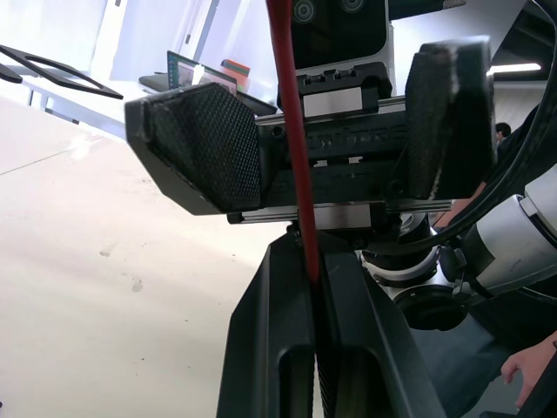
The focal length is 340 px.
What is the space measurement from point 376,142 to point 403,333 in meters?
0.06

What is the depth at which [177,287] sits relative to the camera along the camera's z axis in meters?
0.32

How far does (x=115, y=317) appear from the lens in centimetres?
25.7

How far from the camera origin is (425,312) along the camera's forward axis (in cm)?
26.0

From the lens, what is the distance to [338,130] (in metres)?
0.11

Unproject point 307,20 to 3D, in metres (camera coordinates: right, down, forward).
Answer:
(0.011, -0.068, 0.123)

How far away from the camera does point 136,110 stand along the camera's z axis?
0.210 feet

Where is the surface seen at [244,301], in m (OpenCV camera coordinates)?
(-0.006, 0.018, 0.068)

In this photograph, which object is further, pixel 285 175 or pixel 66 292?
pixel 66 292

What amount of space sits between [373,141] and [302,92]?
0.03 m

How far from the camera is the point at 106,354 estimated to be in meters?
0.23

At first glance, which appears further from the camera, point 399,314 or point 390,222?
point 390,222

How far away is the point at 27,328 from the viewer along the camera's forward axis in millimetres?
221

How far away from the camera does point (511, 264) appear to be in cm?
26.0

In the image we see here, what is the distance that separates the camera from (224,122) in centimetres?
7.7

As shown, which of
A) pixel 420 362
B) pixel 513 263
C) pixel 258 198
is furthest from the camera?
pixel 513 263

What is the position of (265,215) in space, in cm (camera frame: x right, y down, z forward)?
(-0.4, 0.2, 11.6)

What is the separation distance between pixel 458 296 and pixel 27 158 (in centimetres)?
48.8

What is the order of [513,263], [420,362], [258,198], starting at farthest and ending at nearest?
[513,263], [258,198], [420,362]

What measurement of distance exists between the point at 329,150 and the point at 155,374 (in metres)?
0.20

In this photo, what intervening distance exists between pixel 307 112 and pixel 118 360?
20.9 centimetres

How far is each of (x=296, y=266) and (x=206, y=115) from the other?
36 millimetres

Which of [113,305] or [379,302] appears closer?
[379,302]
